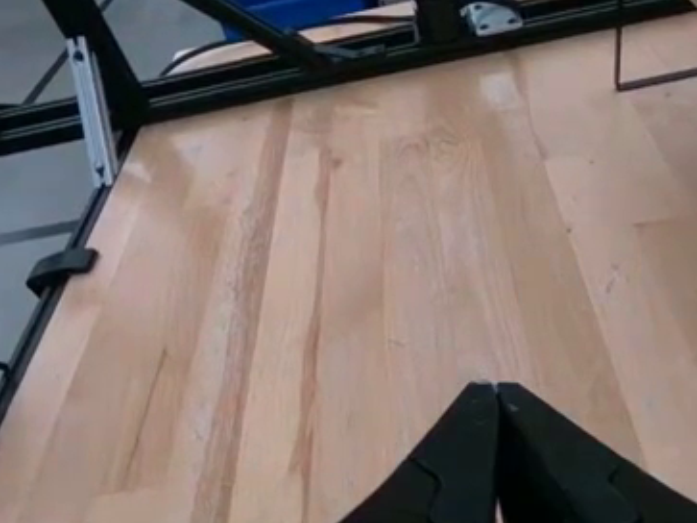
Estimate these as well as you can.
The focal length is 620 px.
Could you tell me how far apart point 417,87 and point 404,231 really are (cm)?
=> I get 23 cm.
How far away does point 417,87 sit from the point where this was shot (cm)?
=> Somewhere near 66 cm.
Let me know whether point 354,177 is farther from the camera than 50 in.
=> No.
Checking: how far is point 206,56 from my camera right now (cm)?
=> It's roughly 83 cm from the lens.
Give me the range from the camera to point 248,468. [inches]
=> 15 in.
